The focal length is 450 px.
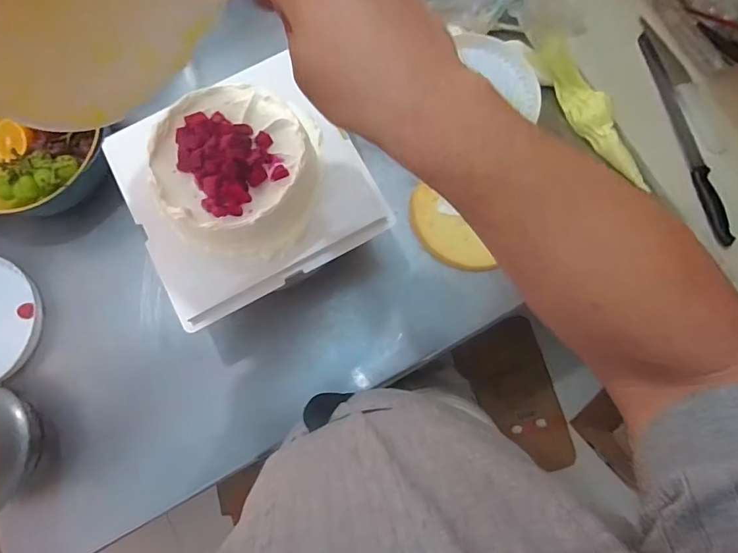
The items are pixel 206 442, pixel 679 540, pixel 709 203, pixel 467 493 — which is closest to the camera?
pixel 679 540

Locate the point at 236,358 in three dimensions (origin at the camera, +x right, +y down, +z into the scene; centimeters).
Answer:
(-19.7, 12.2, 65.5)

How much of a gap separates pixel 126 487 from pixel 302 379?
0.892 ft

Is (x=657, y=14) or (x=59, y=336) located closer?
(x=59, y=336)

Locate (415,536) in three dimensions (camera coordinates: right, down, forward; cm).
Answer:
(2.5, 14.0, 24.3)

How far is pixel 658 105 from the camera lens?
2.422 feet

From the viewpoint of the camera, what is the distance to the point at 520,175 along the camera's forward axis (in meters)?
0.22

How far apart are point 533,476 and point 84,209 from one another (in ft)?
2.63

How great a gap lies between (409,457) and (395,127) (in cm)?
23.0

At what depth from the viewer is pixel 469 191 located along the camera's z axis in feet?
0.76

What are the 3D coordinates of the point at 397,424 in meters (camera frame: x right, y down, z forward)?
(0.024, 0.126, 0.383)

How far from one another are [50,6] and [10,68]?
50mm

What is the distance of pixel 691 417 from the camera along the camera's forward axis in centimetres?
22.2

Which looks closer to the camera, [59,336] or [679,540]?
[679,540]

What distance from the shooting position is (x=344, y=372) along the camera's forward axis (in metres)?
0.67

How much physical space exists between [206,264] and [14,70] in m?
0.28

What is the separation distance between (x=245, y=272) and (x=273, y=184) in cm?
11.4

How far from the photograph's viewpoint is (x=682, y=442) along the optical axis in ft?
0.72

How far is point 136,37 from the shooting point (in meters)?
0.31

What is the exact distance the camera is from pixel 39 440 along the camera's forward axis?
24.50 inches

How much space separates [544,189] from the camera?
0.727 ft

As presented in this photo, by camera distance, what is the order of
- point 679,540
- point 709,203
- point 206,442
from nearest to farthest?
point 679,540, point 206,442, point 709,203

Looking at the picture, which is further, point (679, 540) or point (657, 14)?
point (657, 14)
